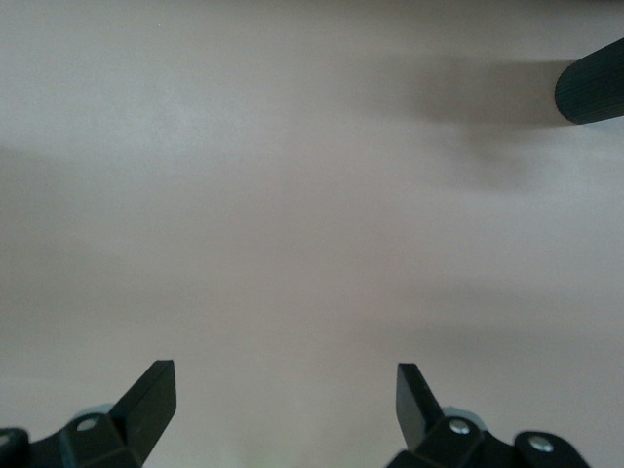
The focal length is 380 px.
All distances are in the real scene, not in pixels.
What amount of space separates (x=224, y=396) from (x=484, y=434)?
637mm

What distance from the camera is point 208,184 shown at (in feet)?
1.999

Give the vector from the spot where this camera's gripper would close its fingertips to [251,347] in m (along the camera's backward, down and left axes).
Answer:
(-0.484, 0.133, 0.098)

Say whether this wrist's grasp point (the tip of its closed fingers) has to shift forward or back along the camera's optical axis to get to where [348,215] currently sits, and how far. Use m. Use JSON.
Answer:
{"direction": "forward", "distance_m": 0.445}

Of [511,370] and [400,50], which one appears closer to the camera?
[400,50]

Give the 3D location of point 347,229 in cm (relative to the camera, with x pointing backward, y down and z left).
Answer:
(-61.2, -1.0, -5.4)

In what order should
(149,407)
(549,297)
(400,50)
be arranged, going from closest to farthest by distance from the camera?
(149,407)
(400,50)
(549,297)

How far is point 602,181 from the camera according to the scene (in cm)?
58.8

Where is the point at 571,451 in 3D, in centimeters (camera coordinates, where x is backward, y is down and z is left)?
(-9.3, 5.4, -6.4)

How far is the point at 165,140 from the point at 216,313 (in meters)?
0.296

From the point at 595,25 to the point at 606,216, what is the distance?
0.289m

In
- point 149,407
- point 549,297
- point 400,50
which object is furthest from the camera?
point 549,297

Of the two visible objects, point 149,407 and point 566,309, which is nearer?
point 149,407

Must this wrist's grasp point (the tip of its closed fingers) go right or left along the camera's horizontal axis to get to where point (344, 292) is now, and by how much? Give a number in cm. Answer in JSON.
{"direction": "right", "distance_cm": 6.1}

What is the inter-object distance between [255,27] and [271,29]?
2.4 cm

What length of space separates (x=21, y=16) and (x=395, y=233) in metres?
0.674

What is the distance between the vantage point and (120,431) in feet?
0.372

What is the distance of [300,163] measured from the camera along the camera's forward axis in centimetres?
60.0

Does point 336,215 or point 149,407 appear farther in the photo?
point 336,215

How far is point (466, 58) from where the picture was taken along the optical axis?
0.569 m

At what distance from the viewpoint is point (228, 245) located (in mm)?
623

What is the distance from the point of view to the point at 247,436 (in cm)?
67.2

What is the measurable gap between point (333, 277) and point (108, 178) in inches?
15.86

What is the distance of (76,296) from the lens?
644 millimetres

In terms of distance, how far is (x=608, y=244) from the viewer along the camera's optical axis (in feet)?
1.974

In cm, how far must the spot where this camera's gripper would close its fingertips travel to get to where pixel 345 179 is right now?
46.6

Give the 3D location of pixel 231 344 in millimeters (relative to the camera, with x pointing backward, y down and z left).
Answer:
(-648, 188, 142)
